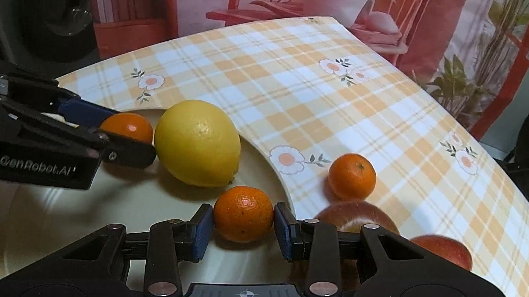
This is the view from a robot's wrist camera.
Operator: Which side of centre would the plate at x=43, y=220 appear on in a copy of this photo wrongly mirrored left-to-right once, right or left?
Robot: right
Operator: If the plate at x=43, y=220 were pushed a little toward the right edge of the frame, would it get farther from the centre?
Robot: no
